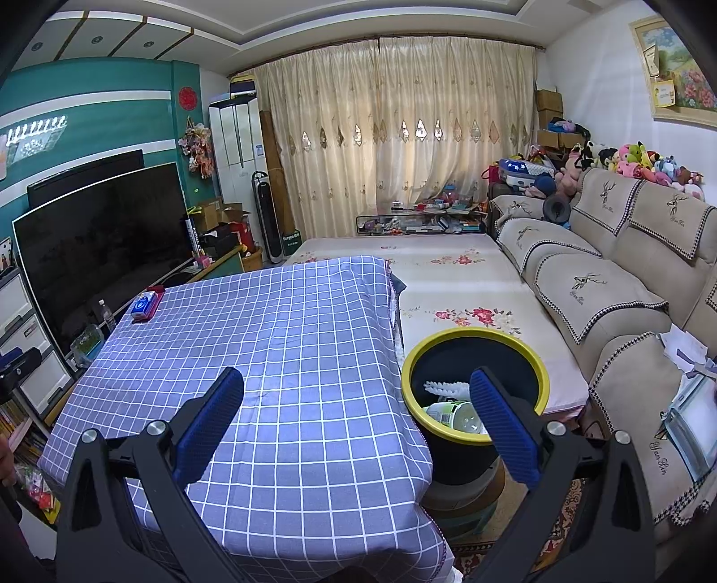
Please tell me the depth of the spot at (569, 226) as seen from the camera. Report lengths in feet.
5.2

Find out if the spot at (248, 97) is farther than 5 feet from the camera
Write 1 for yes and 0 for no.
1

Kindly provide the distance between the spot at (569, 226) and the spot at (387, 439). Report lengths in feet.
7.1

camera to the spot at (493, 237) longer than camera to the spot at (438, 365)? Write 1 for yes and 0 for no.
1

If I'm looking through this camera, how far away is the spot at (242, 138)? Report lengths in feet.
7.3

